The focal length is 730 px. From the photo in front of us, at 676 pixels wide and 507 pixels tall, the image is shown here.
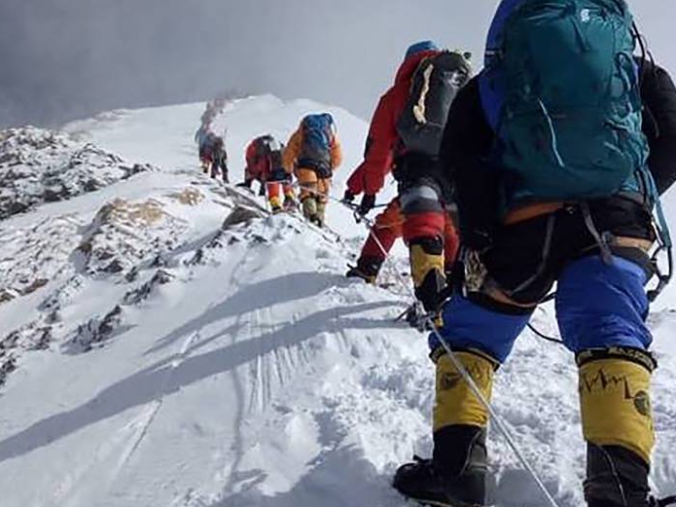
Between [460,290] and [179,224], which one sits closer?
[460,290]

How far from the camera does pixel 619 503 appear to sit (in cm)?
232

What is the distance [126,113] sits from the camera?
49.9 m

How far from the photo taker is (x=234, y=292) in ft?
22.3

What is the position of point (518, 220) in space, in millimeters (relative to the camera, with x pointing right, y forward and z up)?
(680, 2752, 124)

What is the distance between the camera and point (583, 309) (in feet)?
8.40

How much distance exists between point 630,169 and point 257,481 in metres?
2.09

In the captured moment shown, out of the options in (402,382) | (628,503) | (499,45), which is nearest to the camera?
(628,503)

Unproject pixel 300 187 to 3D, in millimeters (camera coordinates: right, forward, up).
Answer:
(-584, 11262, 1016)

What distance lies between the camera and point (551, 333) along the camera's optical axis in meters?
7.37

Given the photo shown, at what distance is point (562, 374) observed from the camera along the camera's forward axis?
4.40 metres

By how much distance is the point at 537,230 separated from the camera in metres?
2.70

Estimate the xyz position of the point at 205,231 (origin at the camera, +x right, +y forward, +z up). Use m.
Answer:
(-1.96, 10.82, 0.33)

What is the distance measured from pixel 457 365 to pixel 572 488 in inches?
26.8

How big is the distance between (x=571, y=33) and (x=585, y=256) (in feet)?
2.55

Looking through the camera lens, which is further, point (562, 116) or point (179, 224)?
point (179, 224)

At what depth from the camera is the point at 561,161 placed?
8.29 ft

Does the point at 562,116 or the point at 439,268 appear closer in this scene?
the point at 562,116

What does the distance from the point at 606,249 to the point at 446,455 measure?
102 cm

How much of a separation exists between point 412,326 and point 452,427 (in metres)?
2.38

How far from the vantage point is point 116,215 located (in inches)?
457

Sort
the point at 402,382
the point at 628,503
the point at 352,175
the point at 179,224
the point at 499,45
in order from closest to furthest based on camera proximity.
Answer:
the point at 628,503 → the point at 499,45 → the point at 402,382 → the point at 352,175 → the point at 179,224

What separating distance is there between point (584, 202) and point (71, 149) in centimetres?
2136
